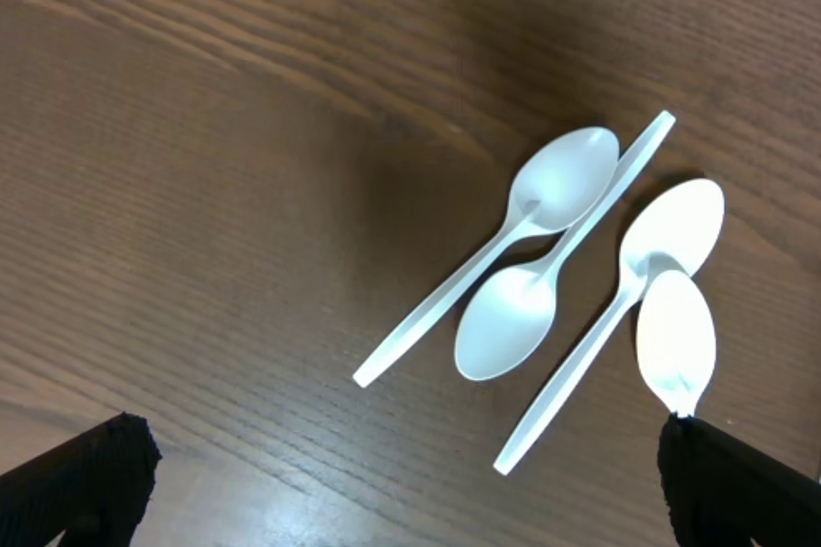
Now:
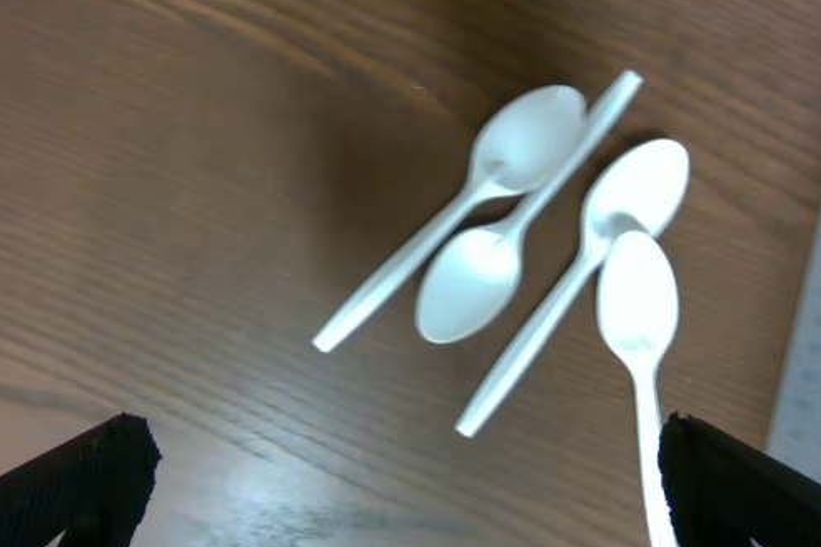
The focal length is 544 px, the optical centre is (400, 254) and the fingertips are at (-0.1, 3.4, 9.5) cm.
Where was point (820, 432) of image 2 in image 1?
out of view
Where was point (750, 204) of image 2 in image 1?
[790, 242]
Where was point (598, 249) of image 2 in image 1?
[635, 287]
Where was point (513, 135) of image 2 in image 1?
[549, 176]
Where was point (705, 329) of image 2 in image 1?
[747, 369]
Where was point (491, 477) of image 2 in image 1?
[528, 517]
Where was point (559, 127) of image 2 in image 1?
[595, 168]
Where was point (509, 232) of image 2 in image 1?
[546, 271]
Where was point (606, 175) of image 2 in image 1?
[642, 215]
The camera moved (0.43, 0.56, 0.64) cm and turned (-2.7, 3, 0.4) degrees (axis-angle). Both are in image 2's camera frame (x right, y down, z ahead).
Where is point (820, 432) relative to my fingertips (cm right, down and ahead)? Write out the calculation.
Match in image 1: out of view, so can't triangulate
Depth ≈ 23.6 cm
Right of the camera ≈ 18.5 cm
Down from the camera ≈ 7.9 cm
Offset = (right, down, depth) - fingertips = (18.5, 7.9, 23.6) - (-0.1, 3.4, 9.5) = (18.6, 4.5, 14.1) cm
Between the fingers? no
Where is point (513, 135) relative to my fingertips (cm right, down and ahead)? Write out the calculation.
Match in image 1: (549, 176)
Lens distortion: small
Corrected for the turn = (549, 176) rotated by (2.7, -3, -0.4) degrees = (519, 150)
Shift in y = 150 - 135 = 15 px
Pixels from centre = 150 - 254 = -104 px
Depth = (focal length · move down - pixels from centre · move ahead) / shift = (544 · 0.56 - (-104) · 0.64) / 15 = (304.64 - (-66.56)) / 15 = 371.2 / 15 = 24.7 cm
Right of the camera = (x - centre x) · depth / focal length = (513 - 400) · 24.7 / 544 = 5.1 cm
Down from the camera = (y - centre y) · depth / focal length = (135 - 254) · 24.7 / 544 = -5.4 cm
Offset = (right, down, depth) - fingertips = (5.1, -5.4, 24.7) - (-0.1, 3.4, 9.5) = (5.2, -8.8, 15.2) cm
Between the fingers? no
